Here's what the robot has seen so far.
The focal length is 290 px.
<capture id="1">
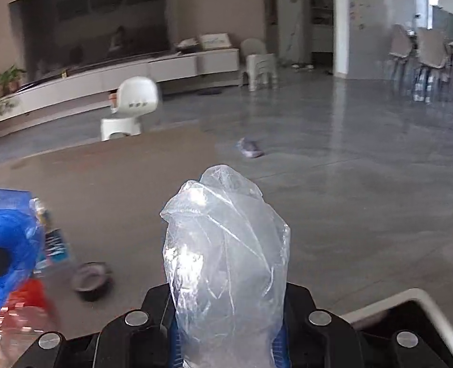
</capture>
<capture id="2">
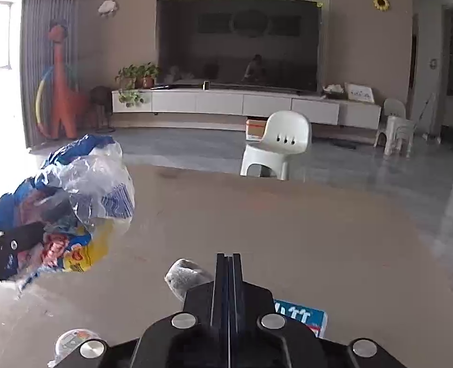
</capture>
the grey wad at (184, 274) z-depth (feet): 1.1
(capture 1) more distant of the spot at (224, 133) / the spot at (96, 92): spot at (96, 92)
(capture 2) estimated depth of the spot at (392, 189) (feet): 5.7
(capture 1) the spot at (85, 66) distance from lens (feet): 7.9
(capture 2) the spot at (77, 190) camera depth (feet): 0.6
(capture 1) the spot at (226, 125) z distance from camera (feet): 6.6
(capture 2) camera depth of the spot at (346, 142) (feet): 8.9
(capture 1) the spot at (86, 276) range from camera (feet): 1.1
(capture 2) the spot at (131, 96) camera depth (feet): 9.1
